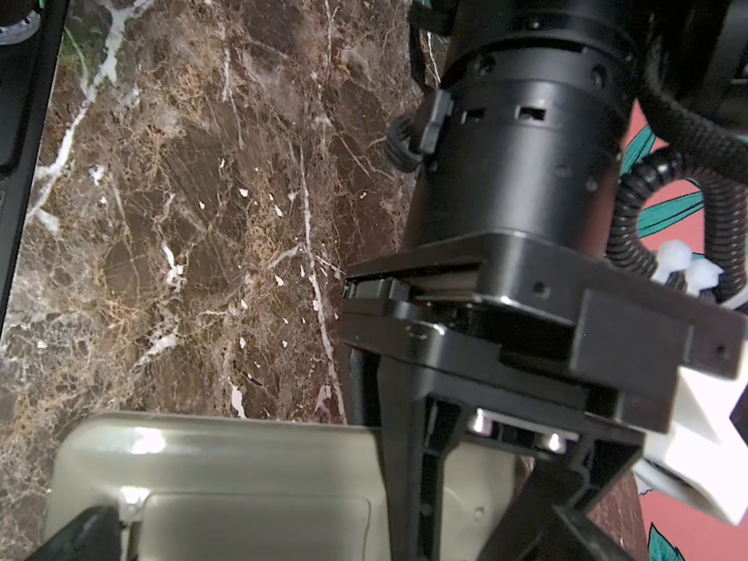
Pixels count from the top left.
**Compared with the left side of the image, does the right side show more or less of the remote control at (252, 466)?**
less

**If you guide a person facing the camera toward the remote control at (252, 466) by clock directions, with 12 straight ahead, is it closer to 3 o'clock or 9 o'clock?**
3 o'clock

